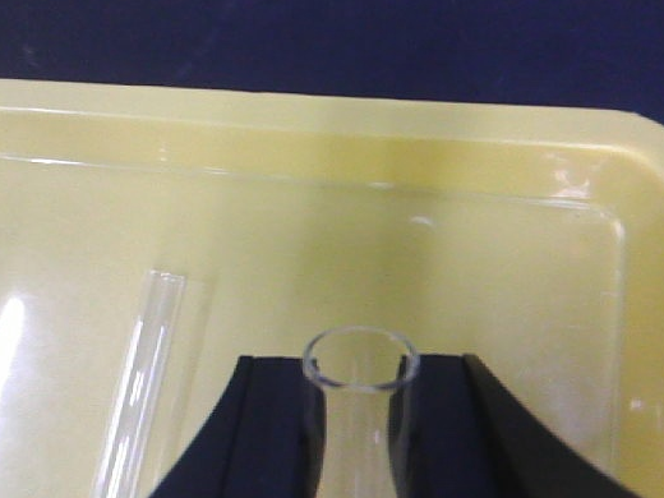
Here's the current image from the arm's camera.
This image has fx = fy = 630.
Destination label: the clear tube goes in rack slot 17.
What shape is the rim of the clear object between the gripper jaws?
Its rim is round, and looks like an oval from this angle.
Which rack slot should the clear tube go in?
The clear tube should go in rack slot 17.
What's the camera's distance to pixel (326, 410)? [centimeters] Roughly is fine. Spell it out.
Ten centimetres.
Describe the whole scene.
A shallow yellow tray with a raised rim sits against a dark blue or black background. A clear tube lies in the tray on the left, and dark gripper jaws at the bottom are around another clear tube with its round end facing the camera.
Is the distance from the camera to pixel (139, 415) greater than the distance to pixel (508, 451)? (yes/no)
Yes.
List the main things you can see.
Yellow tray, clear tubes, dark gripper jaws, dark surface.
How far does the camera sit from the yellow tray near (483, 176)? [centimeters] Roughly is fine. Spell it out.
Twenty-two centimetres.
